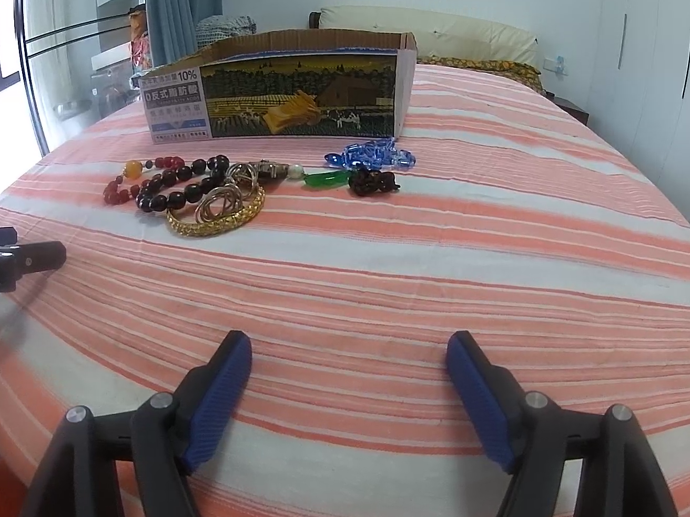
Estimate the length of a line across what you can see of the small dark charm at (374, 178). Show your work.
Actual span ≈ 3.1 cm
Opposite edges: (348, 183), (394, 176)
Apparent span = √((394 − 348)² + (183 − 176)²) = 47 px
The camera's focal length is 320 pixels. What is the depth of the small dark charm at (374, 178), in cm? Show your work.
Depth = focal length × actual span ÷ apparent span = 320 × 3.1 ÷ 47 = 21.1 cm
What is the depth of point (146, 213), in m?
0.198
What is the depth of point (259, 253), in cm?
16.5
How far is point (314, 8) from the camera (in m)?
2.024
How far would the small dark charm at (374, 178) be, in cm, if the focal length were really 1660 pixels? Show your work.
Depth = focal length × actual span ÷ apparent span = 1660 × 3.1 ÷ 47 = 109.5 cm
